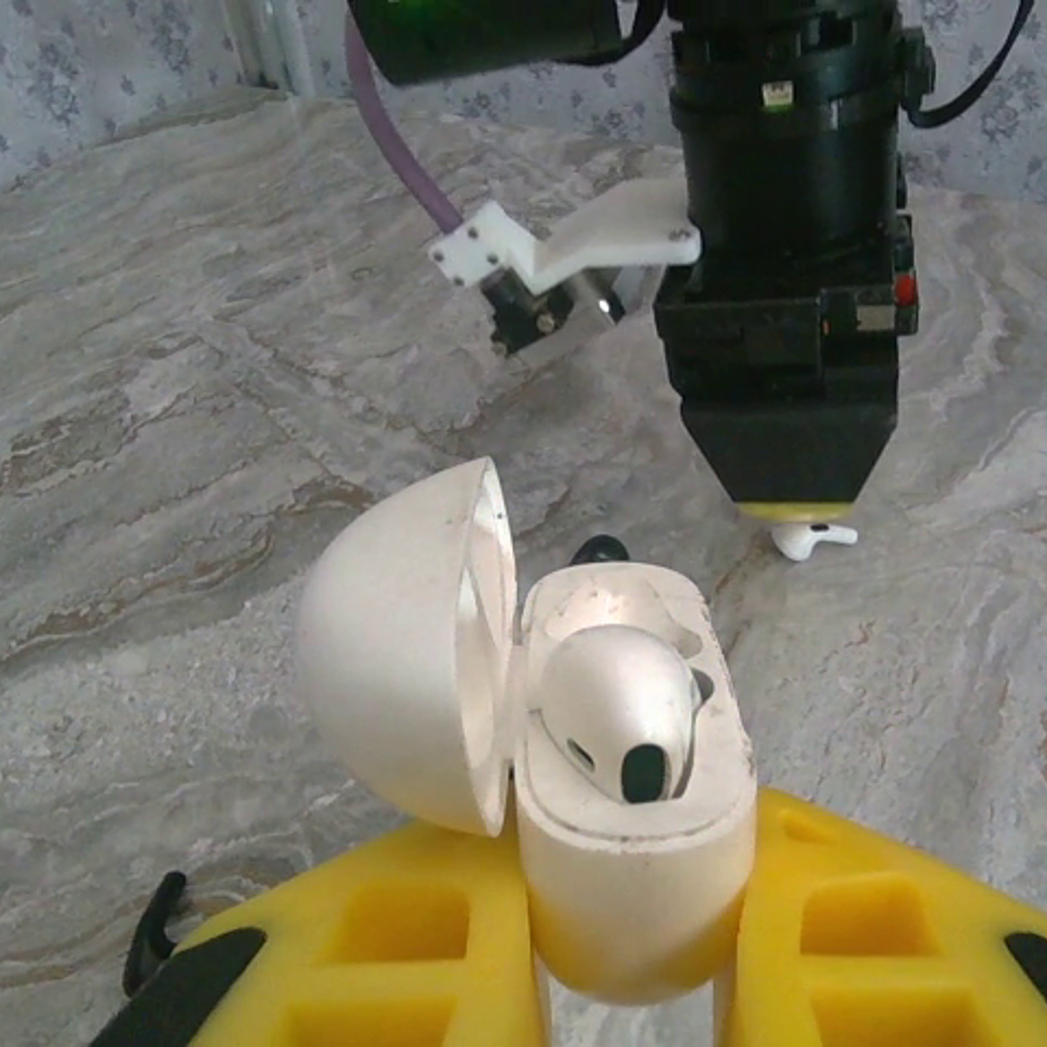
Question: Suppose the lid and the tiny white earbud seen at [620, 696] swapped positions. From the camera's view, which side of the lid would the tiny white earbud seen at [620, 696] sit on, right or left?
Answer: Left

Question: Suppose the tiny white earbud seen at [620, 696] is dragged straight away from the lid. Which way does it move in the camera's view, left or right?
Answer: Right

